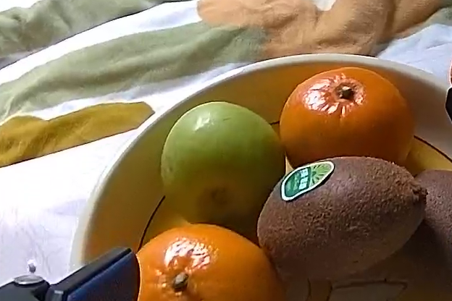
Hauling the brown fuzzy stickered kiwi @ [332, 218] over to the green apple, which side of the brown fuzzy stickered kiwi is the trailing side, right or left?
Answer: Right
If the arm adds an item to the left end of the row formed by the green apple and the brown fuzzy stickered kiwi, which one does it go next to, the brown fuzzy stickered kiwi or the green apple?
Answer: The green apple
